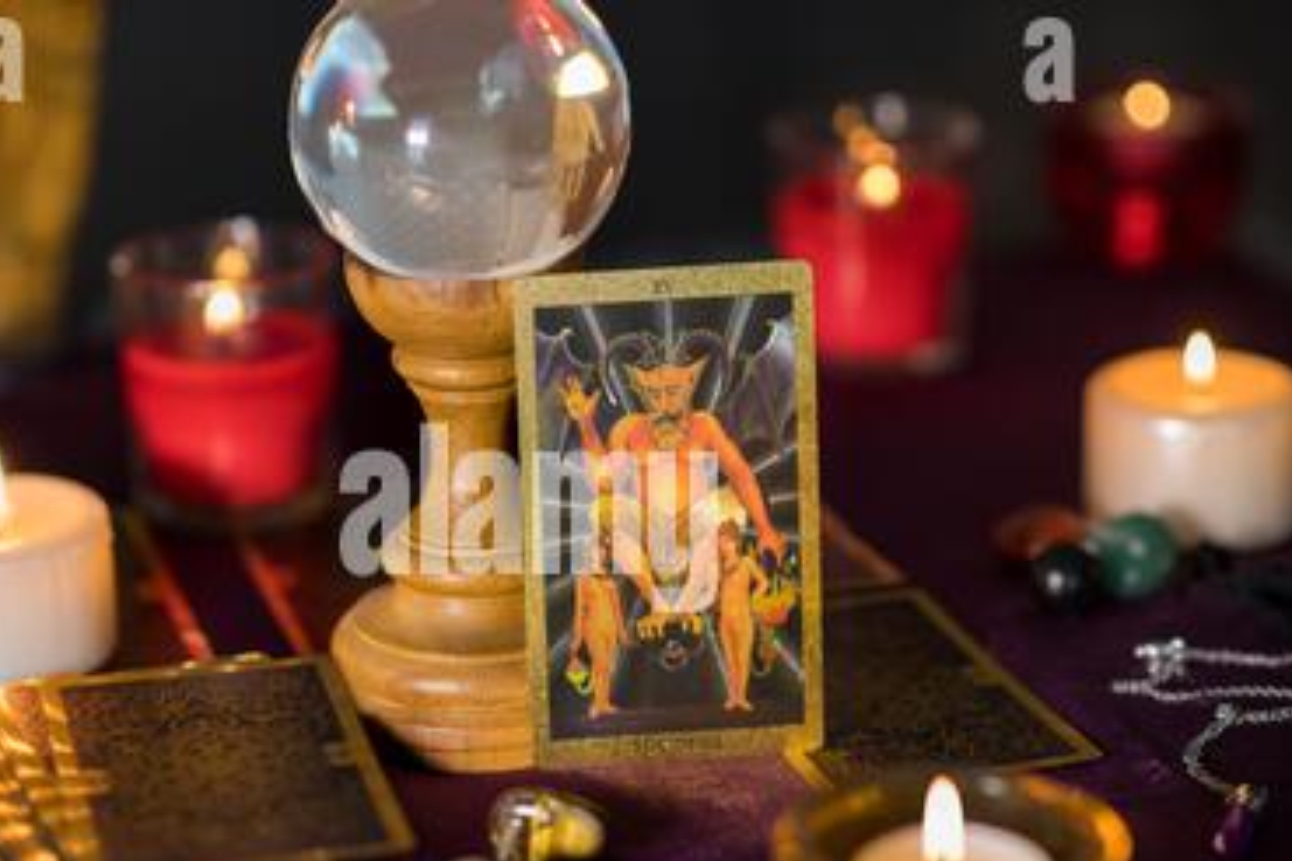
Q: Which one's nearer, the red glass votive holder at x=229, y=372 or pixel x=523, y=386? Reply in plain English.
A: pixel x=523, y=386
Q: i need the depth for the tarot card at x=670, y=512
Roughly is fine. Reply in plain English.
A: Approximately 44 in.
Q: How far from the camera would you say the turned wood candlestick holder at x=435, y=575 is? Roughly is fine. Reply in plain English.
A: The turned wood candlestick holder at x=435, y=575 sits about 45 in away.
